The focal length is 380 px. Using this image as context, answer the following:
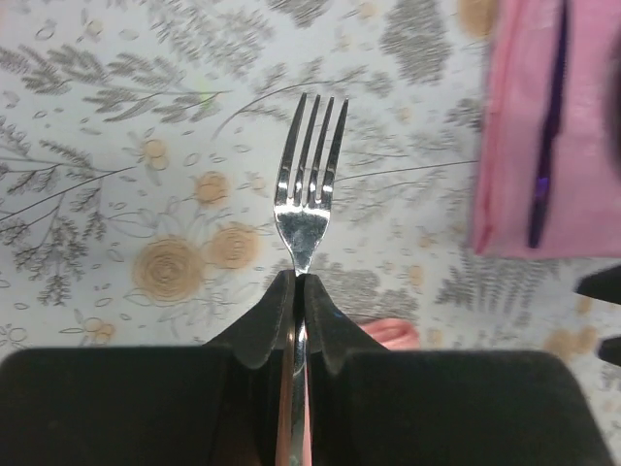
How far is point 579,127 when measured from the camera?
327mm

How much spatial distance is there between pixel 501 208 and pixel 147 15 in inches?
10.62

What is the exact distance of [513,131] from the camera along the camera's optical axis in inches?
11.64

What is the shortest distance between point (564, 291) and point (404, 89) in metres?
0.25

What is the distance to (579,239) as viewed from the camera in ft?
1.12

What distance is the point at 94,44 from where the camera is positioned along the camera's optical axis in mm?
200

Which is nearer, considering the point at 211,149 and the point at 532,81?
the point at 211,149

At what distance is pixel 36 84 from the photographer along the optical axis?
193 millimetres

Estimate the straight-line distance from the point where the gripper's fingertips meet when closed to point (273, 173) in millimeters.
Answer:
112

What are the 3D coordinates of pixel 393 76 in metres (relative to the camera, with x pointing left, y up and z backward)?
(-0.063, 0.112, -0.264)

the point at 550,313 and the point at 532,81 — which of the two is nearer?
the point at 532,81

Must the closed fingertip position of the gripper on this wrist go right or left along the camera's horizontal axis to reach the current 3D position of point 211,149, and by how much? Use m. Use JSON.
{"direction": "left", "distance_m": 0.054}

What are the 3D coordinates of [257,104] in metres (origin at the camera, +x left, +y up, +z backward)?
(0.028, 0.081, -0.234)

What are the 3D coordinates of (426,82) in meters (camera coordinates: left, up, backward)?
(-0.090, 0.112, -0.274)

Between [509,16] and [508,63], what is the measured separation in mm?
34

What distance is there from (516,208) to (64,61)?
0.33 meters

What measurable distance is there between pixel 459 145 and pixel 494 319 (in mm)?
156

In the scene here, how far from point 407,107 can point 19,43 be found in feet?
0.76

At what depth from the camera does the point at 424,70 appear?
27.2 cm

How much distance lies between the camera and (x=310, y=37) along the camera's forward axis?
240 millimetres

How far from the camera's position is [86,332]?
21.7 cm

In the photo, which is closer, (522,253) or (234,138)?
(234,138)

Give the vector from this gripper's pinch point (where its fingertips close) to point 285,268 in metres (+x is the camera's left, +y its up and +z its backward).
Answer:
(0.010, -0.003, -0.106)

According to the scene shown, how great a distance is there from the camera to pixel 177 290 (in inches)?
9.14

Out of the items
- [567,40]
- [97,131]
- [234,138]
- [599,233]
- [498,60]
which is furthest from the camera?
[599,233]

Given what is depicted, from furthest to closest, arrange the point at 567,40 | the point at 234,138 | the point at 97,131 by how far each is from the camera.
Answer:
the point at 567,40 > the point at 234,138 > the point at 97,131

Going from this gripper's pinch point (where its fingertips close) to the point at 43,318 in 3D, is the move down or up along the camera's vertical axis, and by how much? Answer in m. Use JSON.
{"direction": "down", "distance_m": 0.028}
